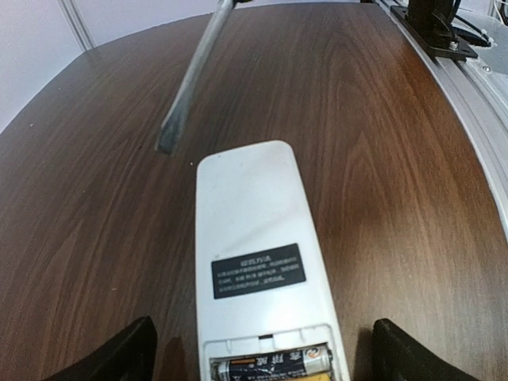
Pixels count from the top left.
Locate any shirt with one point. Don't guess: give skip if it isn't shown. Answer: skip
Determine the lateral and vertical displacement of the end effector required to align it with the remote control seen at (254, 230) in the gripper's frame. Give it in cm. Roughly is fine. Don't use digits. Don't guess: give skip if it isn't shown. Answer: Zero centimetres to the left / three centimetres up.
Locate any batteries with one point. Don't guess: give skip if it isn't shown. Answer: (274, 367)
